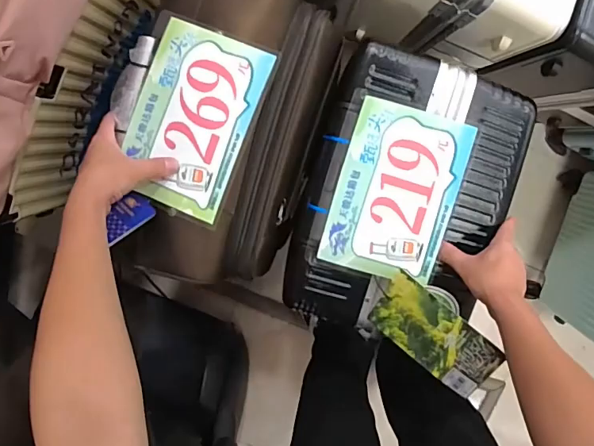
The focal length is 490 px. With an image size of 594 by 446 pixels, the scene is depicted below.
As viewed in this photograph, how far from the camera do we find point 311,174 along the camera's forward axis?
665mm

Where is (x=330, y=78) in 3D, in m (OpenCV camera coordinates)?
(0.041, -0.196, 0.647)

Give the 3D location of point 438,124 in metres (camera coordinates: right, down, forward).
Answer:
(0.163, -0.116, 0.545)

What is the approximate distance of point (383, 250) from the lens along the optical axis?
1.906ft

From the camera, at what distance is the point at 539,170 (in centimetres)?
114.6

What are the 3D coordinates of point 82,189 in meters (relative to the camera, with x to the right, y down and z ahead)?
(-0.220, -0.031, 0.459)

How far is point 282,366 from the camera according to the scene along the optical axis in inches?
47.32

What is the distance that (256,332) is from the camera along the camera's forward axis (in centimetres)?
121.1

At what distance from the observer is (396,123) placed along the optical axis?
0.56 metres

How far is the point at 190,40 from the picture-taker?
53.4 cm

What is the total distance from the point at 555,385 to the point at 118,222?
19.34 inches

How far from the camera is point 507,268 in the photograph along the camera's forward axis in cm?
52.2

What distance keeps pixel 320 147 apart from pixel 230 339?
680 mm

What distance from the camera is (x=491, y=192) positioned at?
599 millimetres
